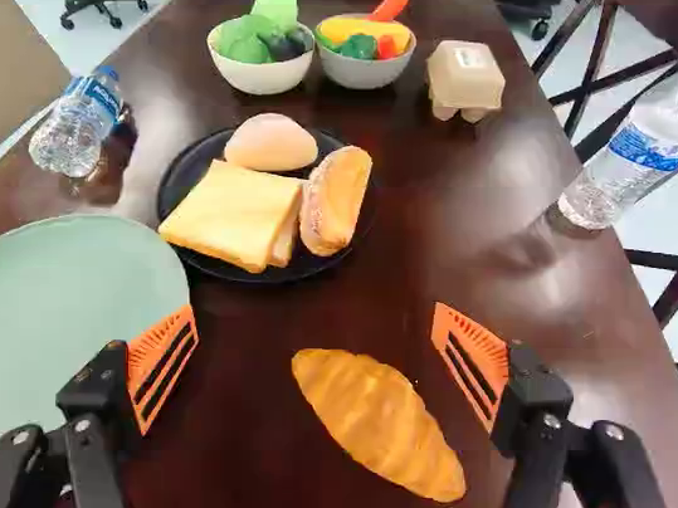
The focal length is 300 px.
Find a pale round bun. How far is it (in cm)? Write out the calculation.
Position in the image: (271, 143)
Edges: (227, 142), (316, 142)
Size in pixels = 316 - 227 = 89 px
True size ≈ 10.7 cm
Depth = focal length × true size / size in pixels = 300 × 10.7 / 89 = 36.1 cm
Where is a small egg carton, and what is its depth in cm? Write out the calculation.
Position in the image: (466, 78)
Edges: (427, 81), (505, 81)
Size in pixels = 505 - 427 = 78 px
True size ≈ 10.9 cm
Depth = focal length × true size / size in pixels = 300 × 10.9 / 78 = 41.9 cm
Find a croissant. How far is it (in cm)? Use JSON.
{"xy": [380, 425], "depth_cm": 20.1}
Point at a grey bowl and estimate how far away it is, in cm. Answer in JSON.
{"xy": [361, 71], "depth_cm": 45.6}
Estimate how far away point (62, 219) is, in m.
0.319
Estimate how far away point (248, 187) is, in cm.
32.5
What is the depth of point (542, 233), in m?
0.351
